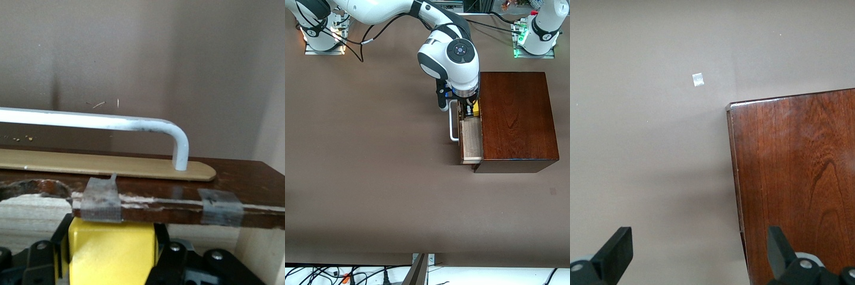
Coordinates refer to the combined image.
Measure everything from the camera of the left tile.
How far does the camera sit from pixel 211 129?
0.31 meters

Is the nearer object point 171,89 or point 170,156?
point 170,156

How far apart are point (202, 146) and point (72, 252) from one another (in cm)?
22.7

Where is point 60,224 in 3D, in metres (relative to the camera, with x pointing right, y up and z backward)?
(-0.050, -0.050, -0.137)

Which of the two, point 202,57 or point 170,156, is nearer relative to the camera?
point 170,156

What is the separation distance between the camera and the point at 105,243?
5.23 inches

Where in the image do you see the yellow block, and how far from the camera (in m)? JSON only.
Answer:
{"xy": [111, 253], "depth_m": 0.133}

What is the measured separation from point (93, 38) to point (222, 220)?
23.6cm

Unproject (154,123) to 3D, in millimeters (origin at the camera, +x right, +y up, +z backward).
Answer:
(7, 12, -138)

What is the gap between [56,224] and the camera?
19.2 cm

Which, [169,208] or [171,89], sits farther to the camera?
[171,89]

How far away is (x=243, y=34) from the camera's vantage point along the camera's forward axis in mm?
271

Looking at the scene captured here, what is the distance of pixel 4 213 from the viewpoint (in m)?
0.19

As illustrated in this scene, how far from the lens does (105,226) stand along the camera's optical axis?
0.13 meters

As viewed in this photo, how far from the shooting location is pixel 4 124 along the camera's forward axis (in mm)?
287

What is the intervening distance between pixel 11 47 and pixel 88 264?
0.25 metres

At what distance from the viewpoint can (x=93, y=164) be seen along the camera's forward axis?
14.5cm

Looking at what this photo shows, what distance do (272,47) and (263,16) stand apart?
36 millimetres
